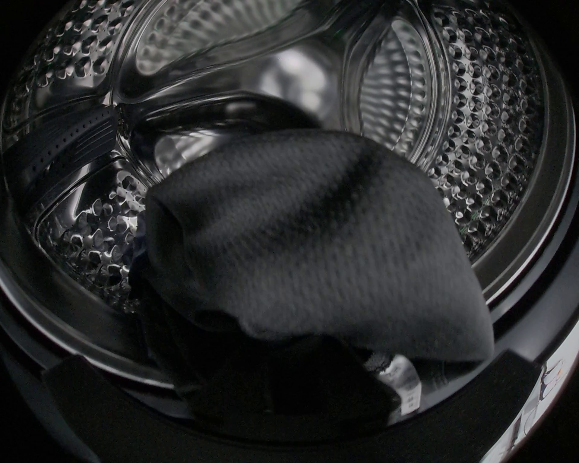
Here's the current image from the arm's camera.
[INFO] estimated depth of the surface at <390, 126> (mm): 171
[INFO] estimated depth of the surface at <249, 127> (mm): 149
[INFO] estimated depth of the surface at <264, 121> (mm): 143
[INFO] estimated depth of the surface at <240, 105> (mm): 127
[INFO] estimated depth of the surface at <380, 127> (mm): 169
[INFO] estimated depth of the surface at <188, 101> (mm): 117
